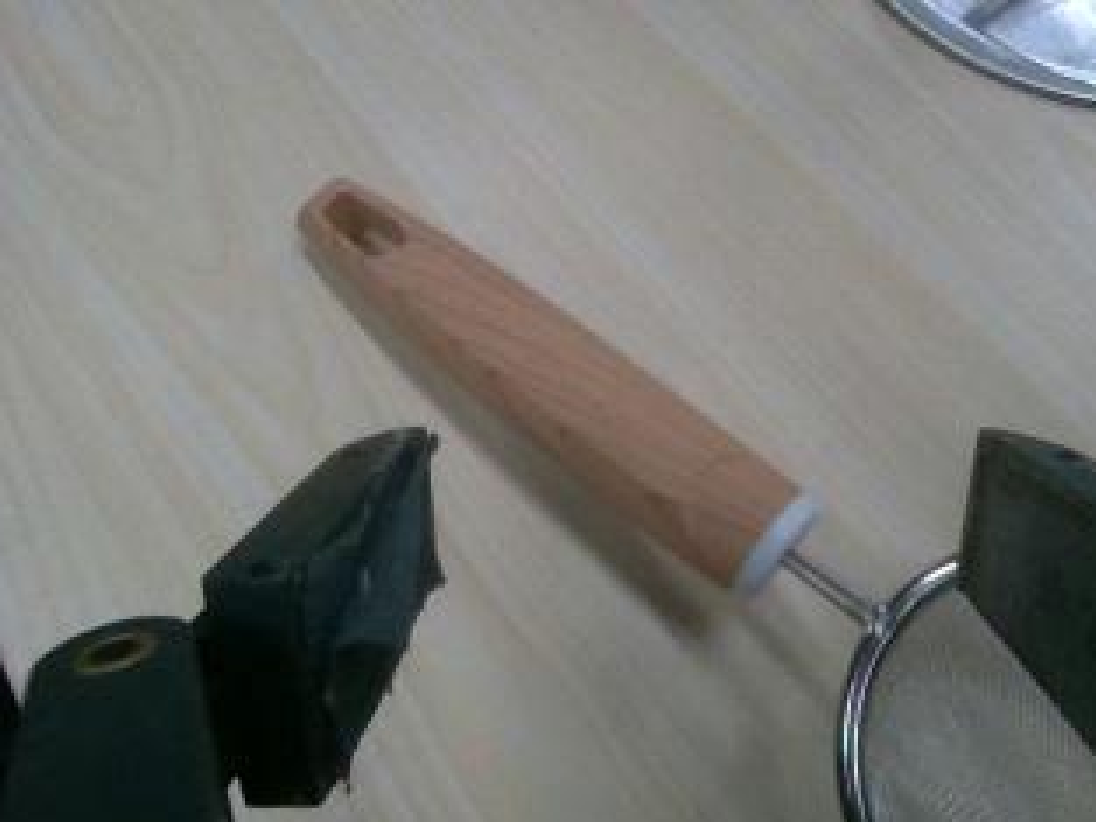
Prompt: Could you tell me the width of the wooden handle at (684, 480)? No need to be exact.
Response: 21 mm

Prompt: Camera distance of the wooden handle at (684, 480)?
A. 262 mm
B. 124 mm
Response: B.

